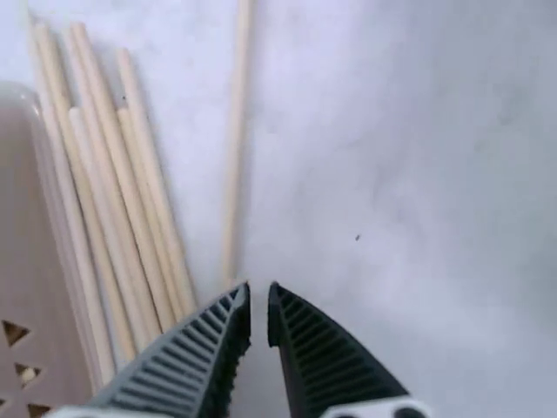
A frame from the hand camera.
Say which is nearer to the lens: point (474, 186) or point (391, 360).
point (474, 186)
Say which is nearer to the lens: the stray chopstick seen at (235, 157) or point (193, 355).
point (193, 355)
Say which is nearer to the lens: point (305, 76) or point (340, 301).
point (305, 76)
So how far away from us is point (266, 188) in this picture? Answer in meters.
about 0.149 meters
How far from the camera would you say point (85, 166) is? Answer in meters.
about 0.159 meters
